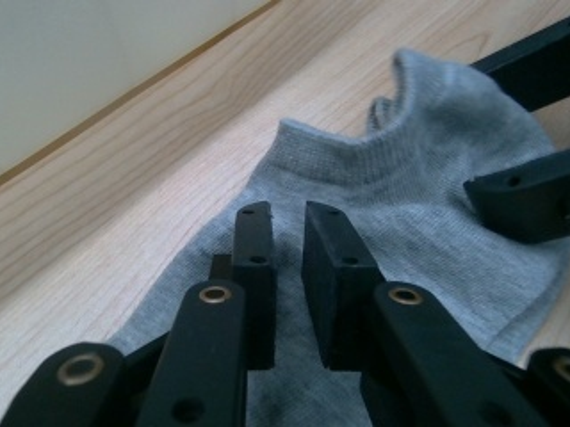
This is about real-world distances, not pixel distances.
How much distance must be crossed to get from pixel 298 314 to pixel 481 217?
53 mm

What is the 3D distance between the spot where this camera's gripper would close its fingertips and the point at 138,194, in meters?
0.05

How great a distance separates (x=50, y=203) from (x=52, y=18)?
5.8cm

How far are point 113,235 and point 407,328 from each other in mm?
97

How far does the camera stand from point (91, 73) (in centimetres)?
12.8

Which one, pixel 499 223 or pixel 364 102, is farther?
pixel 364 102

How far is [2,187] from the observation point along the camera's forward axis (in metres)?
0.13

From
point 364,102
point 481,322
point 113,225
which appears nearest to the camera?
point 481,322

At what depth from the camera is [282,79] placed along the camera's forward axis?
16.1 centimetres

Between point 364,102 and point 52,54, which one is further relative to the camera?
point 364,102

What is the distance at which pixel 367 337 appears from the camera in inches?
2.66

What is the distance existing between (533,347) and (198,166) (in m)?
0.11

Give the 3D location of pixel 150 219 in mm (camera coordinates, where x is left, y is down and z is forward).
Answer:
(44, 2, 123)

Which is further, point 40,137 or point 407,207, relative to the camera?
point 40,137

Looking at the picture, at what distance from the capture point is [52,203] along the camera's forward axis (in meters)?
0.12

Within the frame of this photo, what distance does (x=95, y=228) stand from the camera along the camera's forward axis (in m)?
0.12

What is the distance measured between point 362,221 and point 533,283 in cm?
4.4

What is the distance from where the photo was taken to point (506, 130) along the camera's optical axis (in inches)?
4.57

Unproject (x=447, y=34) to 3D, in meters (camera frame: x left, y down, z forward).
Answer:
(-0.073, -0.080, 0.180)

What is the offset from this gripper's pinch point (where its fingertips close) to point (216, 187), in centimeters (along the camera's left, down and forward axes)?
(2.3, -1.6, 1.7)

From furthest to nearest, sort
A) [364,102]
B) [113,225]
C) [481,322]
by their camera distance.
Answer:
[364,102] > [113,225] > [481,322]

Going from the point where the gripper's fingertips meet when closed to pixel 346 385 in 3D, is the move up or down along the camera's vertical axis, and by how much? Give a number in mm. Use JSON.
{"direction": "down", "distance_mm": 30}

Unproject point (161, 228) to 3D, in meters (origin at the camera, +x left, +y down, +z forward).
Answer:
(0.040, 0.005, 0.122)

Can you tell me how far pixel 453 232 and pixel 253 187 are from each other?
5.6cm

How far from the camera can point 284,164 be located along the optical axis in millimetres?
109

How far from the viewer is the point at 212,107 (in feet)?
0.50

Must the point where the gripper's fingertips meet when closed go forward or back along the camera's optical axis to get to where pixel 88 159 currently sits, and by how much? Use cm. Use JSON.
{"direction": "forward", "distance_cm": 2.2}
